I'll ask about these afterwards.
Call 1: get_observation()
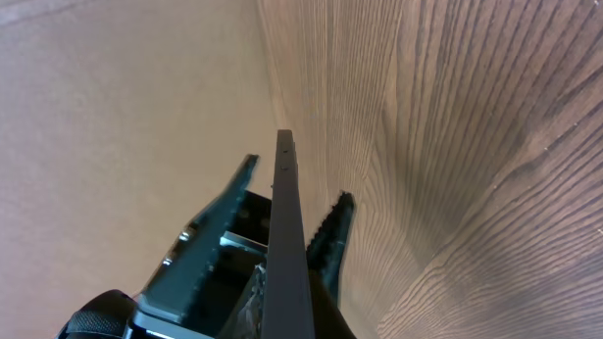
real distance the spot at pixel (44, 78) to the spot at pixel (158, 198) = 29.2 cm
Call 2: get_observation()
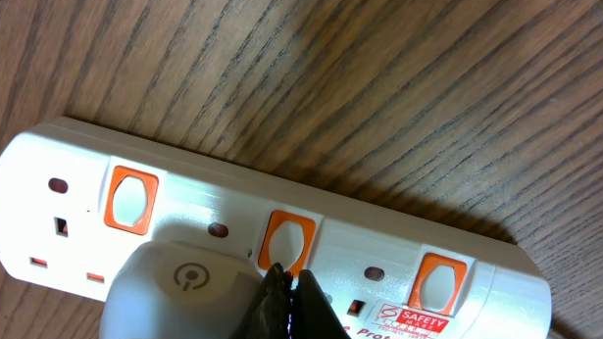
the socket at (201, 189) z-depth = 10.3 cm
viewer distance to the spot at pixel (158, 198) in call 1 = 60.5 cm
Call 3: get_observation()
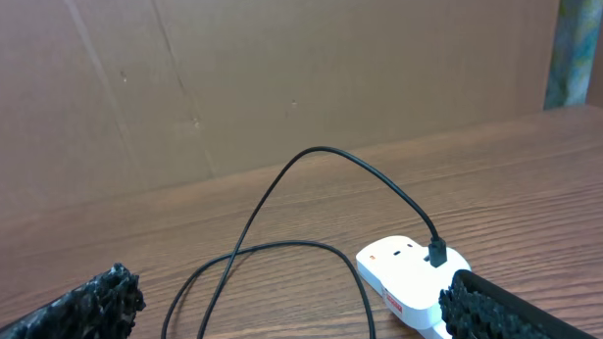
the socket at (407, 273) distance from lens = 25.7 cm
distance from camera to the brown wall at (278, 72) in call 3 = 57.1 cm
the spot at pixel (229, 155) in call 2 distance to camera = 11.8 cm
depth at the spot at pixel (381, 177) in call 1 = 38.7 cm
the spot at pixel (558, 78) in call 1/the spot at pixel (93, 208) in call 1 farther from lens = the spot at pixel (93, 208) in call 1
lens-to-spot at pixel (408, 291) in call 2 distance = 11.1 cm
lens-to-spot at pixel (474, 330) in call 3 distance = 8.4 cm
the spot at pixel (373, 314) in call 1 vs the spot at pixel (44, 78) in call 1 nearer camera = the spot at pixel (44, 78) in call 1
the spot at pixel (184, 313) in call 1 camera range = 14.4 cm
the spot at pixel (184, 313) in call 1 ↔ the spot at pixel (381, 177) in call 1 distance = 29.1 cm
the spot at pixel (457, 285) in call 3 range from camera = 9.2 cm
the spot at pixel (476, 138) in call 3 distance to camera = 56.9 cm
